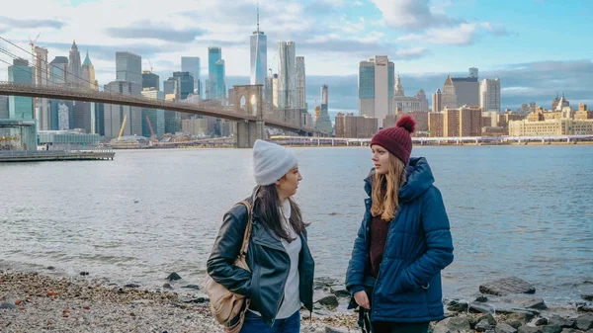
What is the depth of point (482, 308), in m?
6.88
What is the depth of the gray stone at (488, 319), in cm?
602.7
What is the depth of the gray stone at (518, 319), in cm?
638.7
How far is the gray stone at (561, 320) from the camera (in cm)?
613.3
